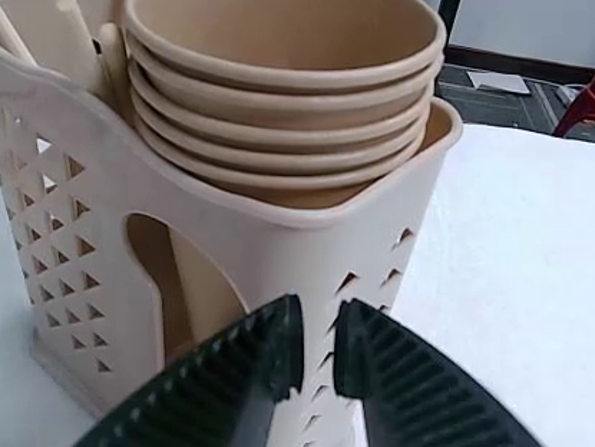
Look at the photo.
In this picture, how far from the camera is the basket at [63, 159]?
0.184 metres
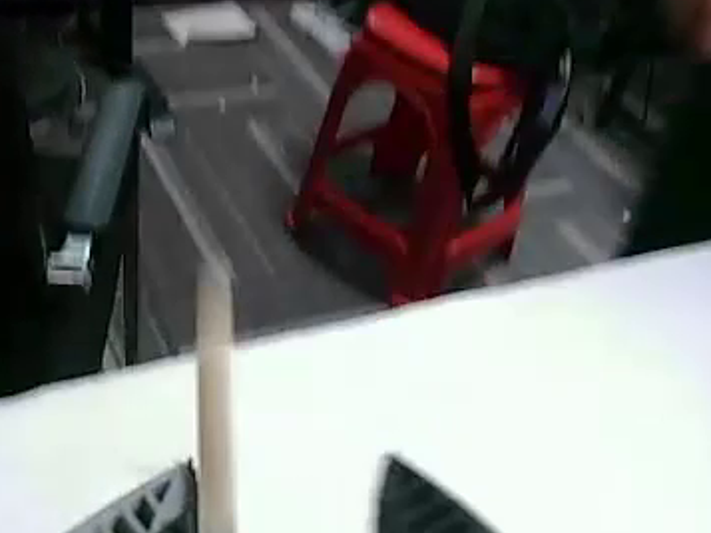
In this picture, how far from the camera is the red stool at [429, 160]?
1.331 metres
